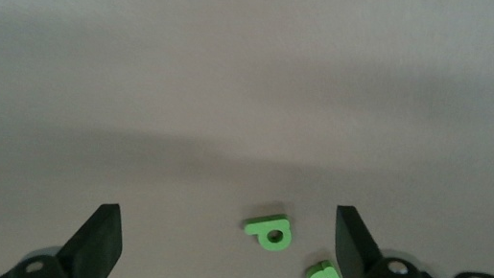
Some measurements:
Should you shift left or right to be lined up with the small green letter seen at (272, 230)?
Answer: Right
how far forward must the claw go to be level with the small green letter seen at (272, 230)
Answer: 4.1 in
Up or down in my own frame, to aim at the small green letter seen at (272, 230)?
Answer: Down
